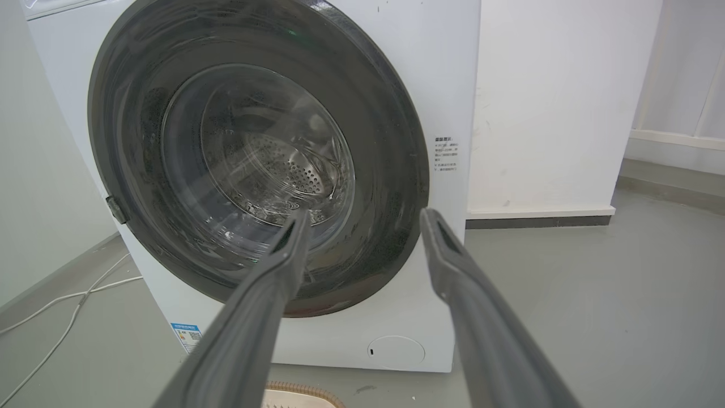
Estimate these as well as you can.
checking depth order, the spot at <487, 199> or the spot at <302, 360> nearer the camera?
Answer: The spot at <302, 360>
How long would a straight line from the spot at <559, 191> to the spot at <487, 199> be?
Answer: 23.7 centimeters
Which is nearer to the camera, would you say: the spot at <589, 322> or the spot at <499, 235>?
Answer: The spot at <589, 322>
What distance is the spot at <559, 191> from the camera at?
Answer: 95.9 centimeters
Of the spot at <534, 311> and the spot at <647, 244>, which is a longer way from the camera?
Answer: The spot at <647, 244>
